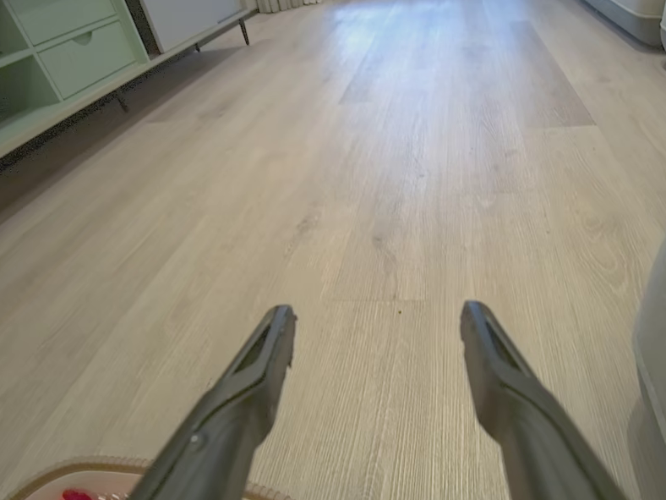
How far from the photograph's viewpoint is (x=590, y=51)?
1444 mm

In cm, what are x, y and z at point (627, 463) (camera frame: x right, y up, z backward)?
(31.1, -22.6, -41.6)

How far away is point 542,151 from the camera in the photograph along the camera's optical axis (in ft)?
3.149

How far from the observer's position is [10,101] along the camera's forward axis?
1393 millimetres

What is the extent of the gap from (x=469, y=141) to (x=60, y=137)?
1.624 m

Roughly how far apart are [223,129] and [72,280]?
0.757 meters

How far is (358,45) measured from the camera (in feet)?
6.940

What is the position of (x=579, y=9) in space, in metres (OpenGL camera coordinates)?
(1.200, 1.173, -1.934)

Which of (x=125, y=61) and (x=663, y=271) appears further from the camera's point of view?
(x=125, y=61)

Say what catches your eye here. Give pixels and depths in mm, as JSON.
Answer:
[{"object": "floor", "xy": [426, 155], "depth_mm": 1060}]

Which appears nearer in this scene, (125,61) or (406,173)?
(406,173)

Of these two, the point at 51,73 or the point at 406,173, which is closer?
the point at 406,173

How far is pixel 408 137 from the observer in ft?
3.822

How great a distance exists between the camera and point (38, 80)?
1.312m

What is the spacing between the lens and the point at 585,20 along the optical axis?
5.825 feet

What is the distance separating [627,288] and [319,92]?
131.3 centimetres

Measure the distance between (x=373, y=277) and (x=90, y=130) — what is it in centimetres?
157.3

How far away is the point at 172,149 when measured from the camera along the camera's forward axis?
143.2 cm
